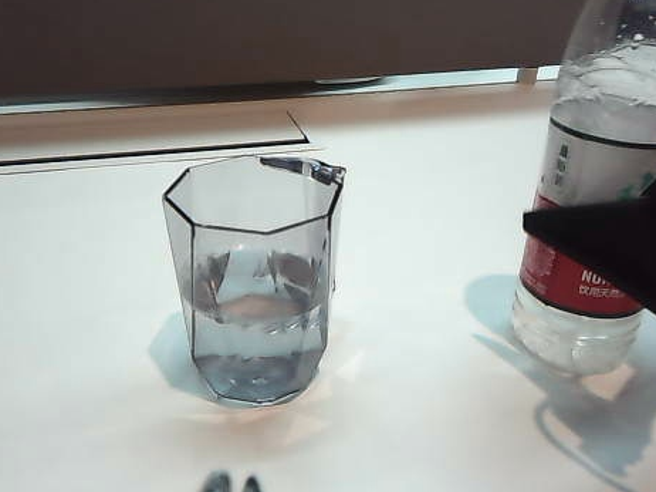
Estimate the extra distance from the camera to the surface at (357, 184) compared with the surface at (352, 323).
About 16.5 centimeters.
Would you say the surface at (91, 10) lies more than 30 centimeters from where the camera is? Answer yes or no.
Yes.
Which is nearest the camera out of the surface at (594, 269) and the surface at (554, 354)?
The surface at (594, 269).
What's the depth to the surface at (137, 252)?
About 44.5 centimeters.
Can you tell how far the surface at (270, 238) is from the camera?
About 26.8 centimeters.
